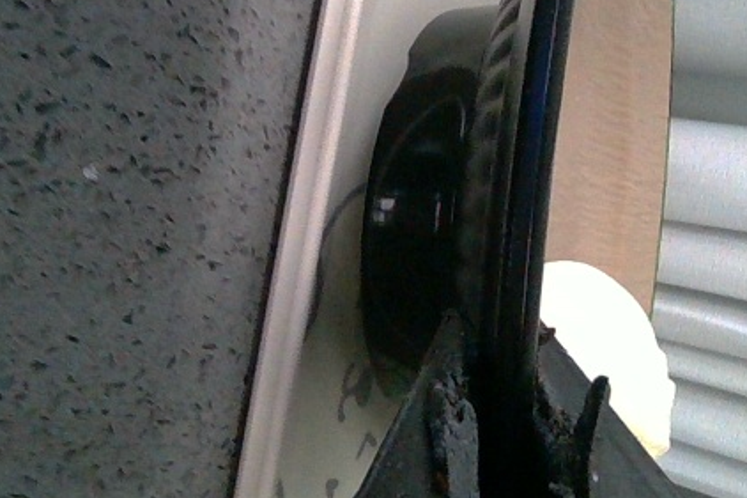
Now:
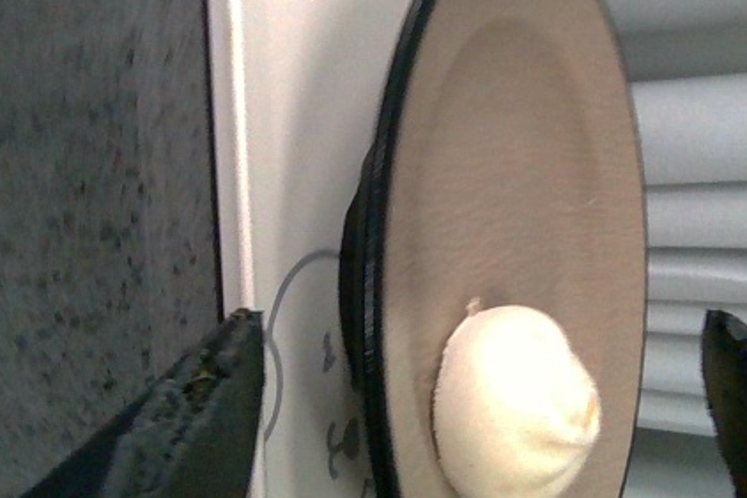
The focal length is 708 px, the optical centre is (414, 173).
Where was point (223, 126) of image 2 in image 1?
[330, 17]
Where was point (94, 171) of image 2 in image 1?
[200, 18]
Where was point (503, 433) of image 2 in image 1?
hidden
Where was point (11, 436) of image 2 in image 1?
[59, 269]
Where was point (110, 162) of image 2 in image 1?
[217, 15]
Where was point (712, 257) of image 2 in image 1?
[722, 306]
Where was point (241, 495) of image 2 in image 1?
on the gripper
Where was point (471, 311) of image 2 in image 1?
hidden
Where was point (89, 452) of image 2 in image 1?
on the gripper
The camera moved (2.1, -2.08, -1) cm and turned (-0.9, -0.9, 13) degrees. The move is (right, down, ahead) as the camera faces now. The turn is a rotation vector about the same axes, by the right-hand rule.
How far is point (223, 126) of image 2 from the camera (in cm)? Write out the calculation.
In image 1: (330, 17)
Lens distortion: small
Corrected for the turn = (330, 17) rotated by (0.9, 0.9, -13) degrees = (307, 27)
Disparity in y = 27 - 126 = -99 px
Pixels from centre = 27 - 173 = -146 px
Depth = (focal length × move down - pixels from centre × move ahead) / disparity = (708 × (-2.08) - (-146) × (-1)) / (-99) = (-1472.64 - 146) / (-99) = -1618.64 / (-99) = 16.3 cm
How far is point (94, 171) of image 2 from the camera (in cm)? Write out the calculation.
In image 1: (200, 18)
Lens distortion: small
Corrected for the turn = (200, 18) rotated by (0.9, 0.9, -13) degrees = (181, 58)
Disparity in y = 58 - 171 = -113 px
Pixels from centre = 58 - 173 = -115 px
Depth = (focal length × move down - pixels from centre × move ahead) / disparity = (708 × (-2.08) - (-115) × (-1)) / (-113) = (-1472.64 - 115) / (-113) = -1587.64 / (-113) = 14.0 cm
